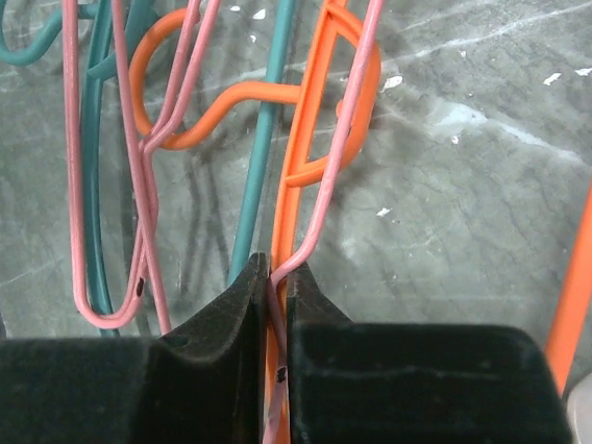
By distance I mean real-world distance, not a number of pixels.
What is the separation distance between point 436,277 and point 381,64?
0.270ft

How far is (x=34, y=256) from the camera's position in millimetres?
228

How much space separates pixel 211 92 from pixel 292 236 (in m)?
0.082

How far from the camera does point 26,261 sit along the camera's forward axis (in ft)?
0.756

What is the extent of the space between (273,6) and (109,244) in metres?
0.137

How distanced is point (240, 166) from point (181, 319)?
0.075 meters

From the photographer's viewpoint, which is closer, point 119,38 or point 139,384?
point 139,384

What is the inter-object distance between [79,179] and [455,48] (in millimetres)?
168

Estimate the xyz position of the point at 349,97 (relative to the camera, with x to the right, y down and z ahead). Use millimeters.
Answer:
(16, -38, 123)

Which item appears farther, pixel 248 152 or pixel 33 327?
pixel 33 327

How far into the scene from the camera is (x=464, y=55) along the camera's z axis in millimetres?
143

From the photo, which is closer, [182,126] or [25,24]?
[182,126]

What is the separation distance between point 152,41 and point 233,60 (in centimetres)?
3.7

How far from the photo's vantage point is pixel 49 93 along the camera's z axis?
0.738ft

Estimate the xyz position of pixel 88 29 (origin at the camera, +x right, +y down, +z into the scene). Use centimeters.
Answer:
(-10.9, -10.1, 21.3)

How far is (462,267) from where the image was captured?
0.143 m

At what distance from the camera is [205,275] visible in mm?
184

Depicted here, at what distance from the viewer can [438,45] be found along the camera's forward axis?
0.147 meters

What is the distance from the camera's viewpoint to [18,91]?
235 mm

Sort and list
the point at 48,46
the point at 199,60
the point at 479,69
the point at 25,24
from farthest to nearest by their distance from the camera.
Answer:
the point at 25,24, the point at 48,46, the point at 199,60, the point at 479,69

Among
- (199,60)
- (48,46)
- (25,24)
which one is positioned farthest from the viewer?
(25,24)

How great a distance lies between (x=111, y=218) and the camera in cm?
20.5

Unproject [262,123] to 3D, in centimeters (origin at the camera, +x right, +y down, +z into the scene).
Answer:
(-1.3, -3.9, 16.3)
